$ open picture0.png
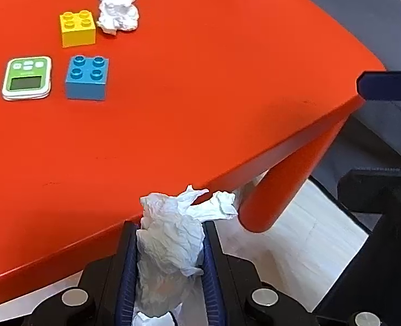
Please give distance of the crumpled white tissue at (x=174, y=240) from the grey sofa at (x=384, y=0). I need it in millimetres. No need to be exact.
The segment joining the crumpled white tissue at (x=174, y=240) and the grey sofa at (x=384, y=0) has a length of 920 millimetres.

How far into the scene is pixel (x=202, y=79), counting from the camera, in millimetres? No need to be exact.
The z-distance from the camera to pixel (x=202, y=79) is 295 millimetres.

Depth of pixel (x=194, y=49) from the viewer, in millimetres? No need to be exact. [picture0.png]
The distance from the camera to pixel (x=194, y=49) is 318 millimetres.

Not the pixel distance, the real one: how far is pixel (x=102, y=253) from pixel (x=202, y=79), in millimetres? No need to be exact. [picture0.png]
The real-world distance between pixel (x=102, y=253) and pixel (x=202, y=79) is approximately 173 millimetres.

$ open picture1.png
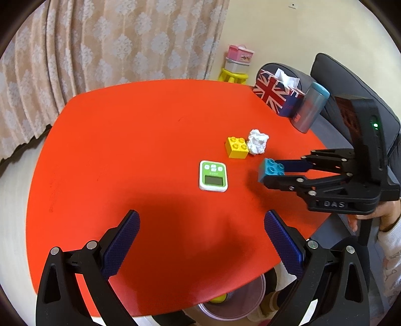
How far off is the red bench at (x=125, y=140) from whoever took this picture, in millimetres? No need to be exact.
In this image, the depth of the red bench at (x=125, y=140) is roughly 234 millimetres.

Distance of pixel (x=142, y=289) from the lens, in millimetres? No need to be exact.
In camera coordinates, pixel (x=142, y=289) has a depth of 114 millimetres.

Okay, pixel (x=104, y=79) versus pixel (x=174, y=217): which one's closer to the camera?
In the depth comparison of pixel (x=104, y=79) and pixel (x=174, y=217), the closer one is pixel (x=174, y=217).

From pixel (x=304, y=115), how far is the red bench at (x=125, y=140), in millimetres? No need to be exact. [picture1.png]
The vector from pixel (x=304, y=115) to the red bench at (x=125, y=140) has a length of 456 millimetres.

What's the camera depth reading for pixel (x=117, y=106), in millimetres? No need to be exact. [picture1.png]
Along the camera's viewing axis, pixel (x=117, y=106) is 294 millimetres out.

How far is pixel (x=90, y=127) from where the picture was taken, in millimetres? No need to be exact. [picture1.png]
Seen from the camera, pixel (x=90, y=127) lies at a depth of 238 millimetres.

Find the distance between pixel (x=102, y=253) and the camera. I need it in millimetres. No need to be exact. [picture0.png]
The range from the camera to pixel (x=102, y=253) is 209 millimetres.

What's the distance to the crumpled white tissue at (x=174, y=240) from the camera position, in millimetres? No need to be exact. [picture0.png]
The depth of the crumpled white tissue at (x=174, y=240) is 108 millimetres.

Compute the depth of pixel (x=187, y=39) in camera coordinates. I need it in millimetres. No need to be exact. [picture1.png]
Measured from the camera, pixel (x=187, y=39) is 852 millimetres away.

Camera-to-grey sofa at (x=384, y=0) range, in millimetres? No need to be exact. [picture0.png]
Along the camera's viewing axis, the grey sofa at (x=384, y=0) is 725 millimetres out.

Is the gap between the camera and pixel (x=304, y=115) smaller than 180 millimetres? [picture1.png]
no

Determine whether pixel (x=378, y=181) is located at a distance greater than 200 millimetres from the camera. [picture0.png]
no

